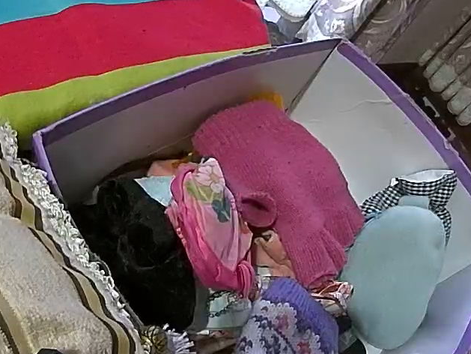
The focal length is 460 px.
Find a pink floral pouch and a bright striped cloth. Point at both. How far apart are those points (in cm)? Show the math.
Pink floral pouch: pixel (211, 223), depth ≈ 22.5 cm
Bright striped cloth: pixel (58, 13), depth ≈ 27.8 cm
Offset across the image ≈ 18.2 cm
Depth offset = 27.8 − 22.5 = 5.3 cm
Straight-line distance = √(offset across the image² + depth offset²) = √(18.2² + 5.3²) = 19.0 cm
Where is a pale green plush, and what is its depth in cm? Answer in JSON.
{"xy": [394, 275], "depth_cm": 33.8}
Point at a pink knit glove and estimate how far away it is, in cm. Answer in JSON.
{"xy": [282, 178], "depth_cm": 31.1}
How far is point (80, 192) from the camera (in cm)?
28.5
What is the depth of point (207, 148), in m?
0.333
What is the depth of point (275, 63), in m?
0.348
